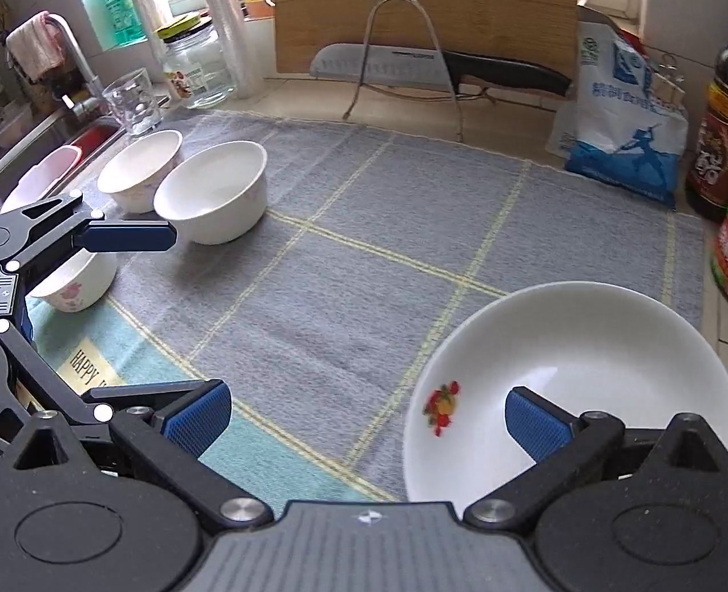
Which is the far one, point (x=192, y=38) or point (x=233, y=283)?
Point (x=192, y=38)
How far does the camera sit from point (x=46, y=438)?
7.1 centimetres
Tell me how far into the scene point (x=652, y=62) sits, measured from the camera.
28.4 centimetres
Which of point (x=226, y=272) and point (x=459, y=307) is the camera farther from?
Point (x=226, y=272)
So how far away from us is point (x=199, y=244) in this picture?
38.2 centimetres
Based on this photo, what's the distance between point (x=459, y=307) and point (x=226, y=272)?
19.5 centimetres
